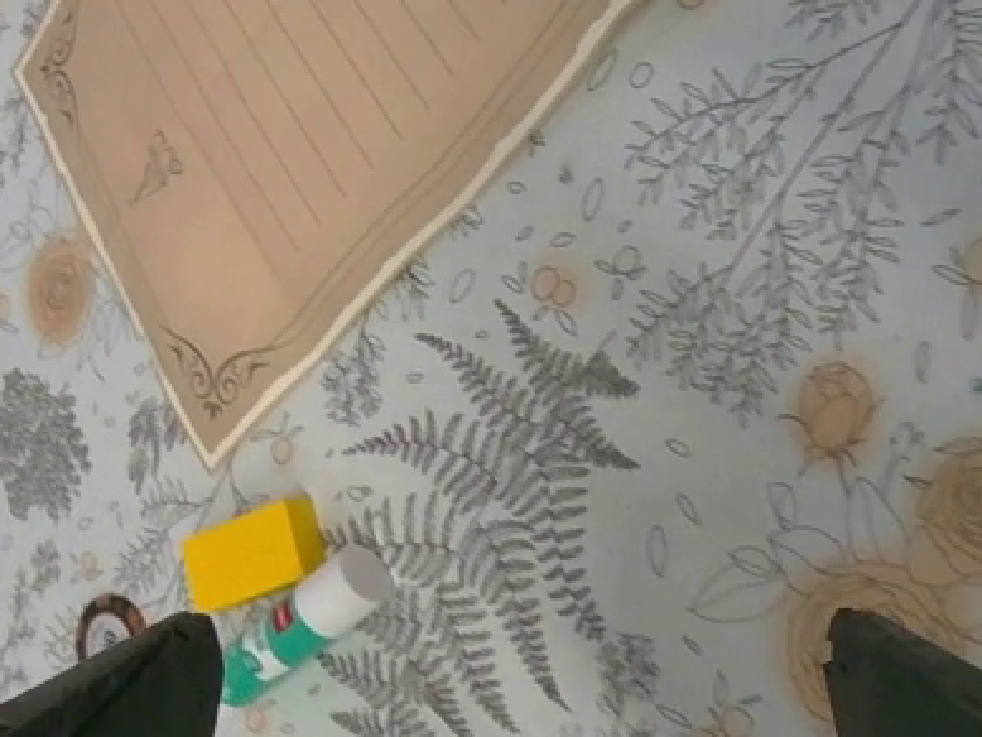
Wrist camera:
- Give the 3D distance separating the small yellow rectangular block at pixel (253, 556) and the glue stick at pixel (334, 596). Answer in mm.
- My estimate is 41 mm.
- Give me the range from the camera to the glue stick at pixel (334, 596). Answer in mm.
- Its depth is about 306 mm.
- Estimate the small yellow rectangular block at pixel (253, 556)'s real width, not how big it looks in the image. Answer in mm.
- About 25 mm, judging by the image.
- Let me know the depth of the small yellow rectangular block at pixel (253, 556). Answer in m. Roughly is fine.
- Around 0.33 m.
